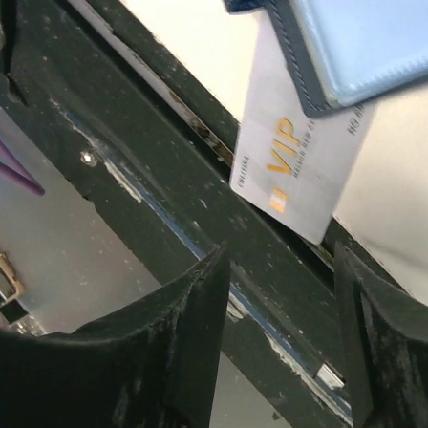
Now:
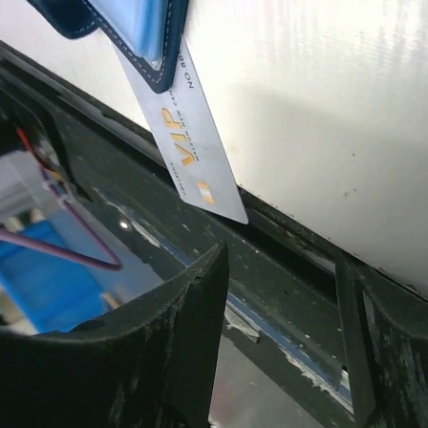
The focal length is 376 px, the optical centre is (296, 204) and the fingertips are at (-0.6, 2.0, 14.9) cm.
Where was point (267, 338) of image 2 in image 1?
[252, 323]
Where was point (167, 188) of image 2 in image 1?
[206, 164]
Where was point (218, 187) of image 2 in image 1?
[303, 206]
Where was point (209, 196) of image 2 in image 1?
[281, 205]
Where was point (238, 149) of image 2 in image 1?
[362, 197]
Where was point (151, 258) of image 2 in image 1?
[106, 201]
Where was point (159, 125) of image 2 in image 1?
[262, 125]
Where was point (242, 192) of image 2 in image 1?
[334, 224]
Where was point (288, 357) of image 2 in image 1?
[271, 343]
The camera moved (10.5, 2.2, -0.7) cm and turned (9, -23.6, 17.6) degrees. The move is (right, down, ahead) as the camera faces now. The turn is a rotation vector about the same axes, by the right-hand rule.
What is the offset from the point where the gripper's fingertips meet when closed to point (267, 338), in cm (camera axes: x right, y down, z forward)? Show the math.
Match in image 1: (252, 323)
Lens distortion: small
Without the rotation = (252, 323) rotated by (-9, 23.6, -17.6) degrees = (465, 385)
Shift in x = 465 - 267 = 198 px
Pixels from centre = 465 - 296 = 169 px
Depth = (focal length * move right - pixels from centre * move ahead) / shift = (376 * 10.5 - 169 * (-0.7)) / 198 = (3948 - (-118.3)) / 198 = 4066.3 / 198 = 20.5 cm
Right of the camera = (x - centre x) * depth / focal length = (267 - 296) * 20.5 / 376 = -1.6 cm
Down from the camera = (y - centre y) * depth / focal length = (338 - 204) * 20.5 / 376 = 7.3 cm
From the fingertips = (right, down, depth) - fingertips = (-1.6, 7.3, 20.5) - (-0.6, 2.0, 14.9) = (-1.0, 5.3, 5.6) cm
Between the fingers? no
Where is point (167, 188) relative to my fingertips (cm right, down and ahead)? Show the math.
Match in image 1: (206, 164)
Lens distortion: small
Without the rotation = (206, 164) rotated by (-9, 23.6, -17.6) degrees = (362, 228)
Shift in x = 362 - 167 = 195 px
Pixels from centre = 362 - 296 = 66 px
Depth = (focal length * move right - pixels from centre * move ahead) / shift = (376 * 10.5 - 66 * (-0.7)) / 195 = (3948 - (-46.2)) / 195 = 3994.2 / 195 = 20.5 cm
Right of the camera = (x - centre x) * depth / focal length = (167 - 296) * 20.5 / 376 = -7.0 cm
Down from the camera = (y - centre y) * depth / focal length = (188 - 204) * 20.5 / 376 = -0.9 cm
From the fingertips = (right, down, depth) - fingertips = (-7.0, -0.9, 20.5) - (-0.6, 2.0, 14.9) = (-6.4, -2.9, 5.6) cm
Between the fingers? no
